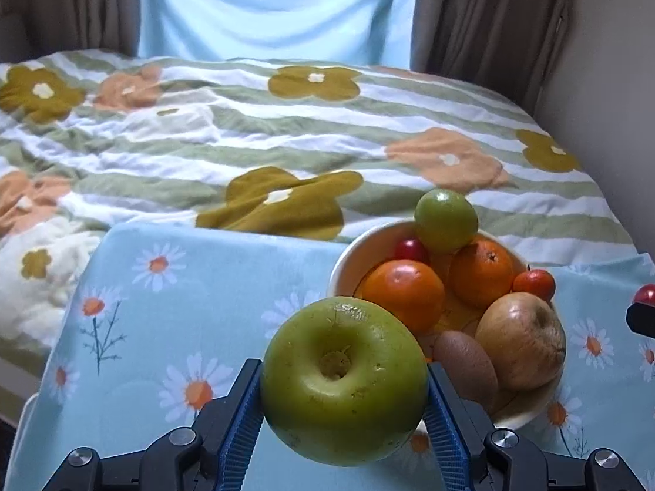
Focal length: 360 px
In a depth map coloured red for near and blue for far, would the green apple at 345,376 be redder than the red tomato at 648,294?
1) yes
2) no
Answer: 1
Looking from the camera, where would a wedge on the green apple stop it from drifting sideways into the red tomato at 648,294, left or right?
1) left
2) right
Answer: 2
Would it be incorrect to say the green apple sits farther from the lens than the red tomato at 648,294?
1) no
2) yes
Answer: 2
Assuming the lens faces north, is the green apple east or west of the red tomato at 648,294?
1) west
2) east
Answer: 1
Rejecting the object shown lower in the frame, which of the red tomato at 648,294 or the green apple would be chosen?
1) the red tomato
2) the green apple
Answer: 1
